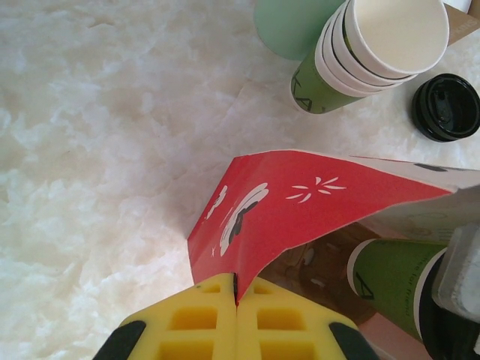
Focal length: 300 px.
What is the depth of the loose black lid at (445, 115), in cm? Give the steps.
True span ≈ 9.1 cm
Edges: (445, 73), (445, 142)
Span in the image = 142 − 73 = 69 px
Distance = focal length × true span / span in the image = 300 × 9.1 / 69 = 39.6 cm
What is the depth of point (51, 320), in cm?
30.0
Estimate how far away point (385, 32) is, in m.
0.226
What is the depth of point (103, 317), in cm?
31.1
